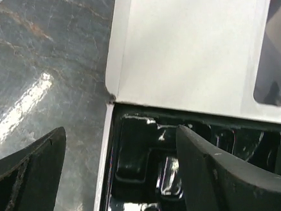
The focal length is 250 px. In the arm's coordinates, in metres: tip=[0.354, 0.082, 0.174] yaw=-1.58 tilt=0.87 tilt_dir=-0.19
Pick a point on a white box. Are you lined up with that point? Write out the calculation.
White box: pixel (190, 30)
Going straight down, the gripper lands at: (93, 113)
Error right in the image ≈ 0.089 m
Error up in the image ≈ 0.086 m
Image right, in the arm's axes = (cos(yaw), sin(yaw)) = (cos(-1.58), sin(-1.58)) = (-0.009, -1.000)
Image up, in the arm's axes = (-sin(yaw), cos(yaw)) = (1.000, -0.009)
Move = error right × image right + error up × image up = 0.089 × (-0.009, -1.000) + 0.086 × (1.000, -0.009) = (0.085, -0.090) m
New position = tip + move = (0.354, 0.082) + (0.085, -0.090) = (0.439, -0.008) m
Length of the move = √(0.085² + (-0.090)²) = 0.124 m
Lined up (within 0.02 m)? 0.124 ≥ 0.02, so no
